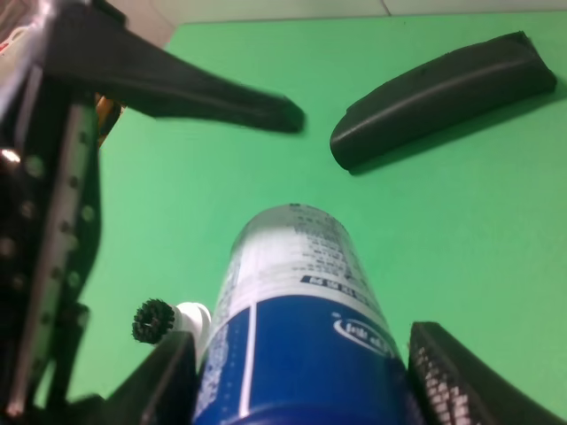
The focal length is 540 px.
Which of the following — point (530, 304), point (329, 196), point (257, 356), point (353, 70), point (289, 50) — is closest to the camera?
point (257, 356)

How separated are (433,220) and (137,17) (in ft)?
2.148

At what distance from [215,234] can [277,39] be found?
0.881 ft

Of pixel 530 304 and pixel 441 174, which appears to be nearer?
pixel 530 304

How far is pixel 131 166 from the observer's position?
27.21 inches

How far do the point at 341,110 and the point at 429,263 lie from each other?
0.662 feet

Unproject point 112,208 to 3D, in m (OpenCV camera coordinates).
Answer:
(-0.211, -0.006, 0.665)

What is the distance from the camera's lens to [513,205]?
1.299 ft

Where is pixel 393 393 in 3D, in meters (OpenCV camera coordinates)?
(0.018, 0.030, 0.092)

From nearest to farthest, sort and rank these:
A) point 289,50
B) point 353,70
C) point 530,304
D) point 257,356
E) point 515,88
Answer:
point 257,356 < point 530,304 < point 515,88 < point 353,70 < point 289,50

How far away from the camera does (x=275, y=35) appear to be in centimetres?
67.0

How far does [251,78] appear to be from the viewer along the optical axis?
25.61 inches

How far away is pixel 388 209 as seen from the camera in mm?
452

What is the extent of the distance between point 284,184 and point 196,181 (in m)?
0.126

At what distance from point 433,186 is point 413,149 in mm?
45

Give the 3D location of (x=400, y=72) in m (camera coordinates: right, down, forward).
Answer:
(0.111, -0.137, 0.526)

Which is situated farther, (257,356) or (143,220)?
(143,220)

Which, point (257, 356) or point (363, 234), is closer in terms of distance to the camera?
point (257, 356)

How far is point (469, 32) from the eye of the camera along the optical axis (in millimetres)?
505

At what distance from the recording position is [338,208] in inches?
18.89

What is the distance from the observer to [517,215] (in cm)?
39.0

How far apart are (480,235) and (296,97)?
0.893 ft

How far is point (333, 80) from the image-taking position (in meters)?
0.572
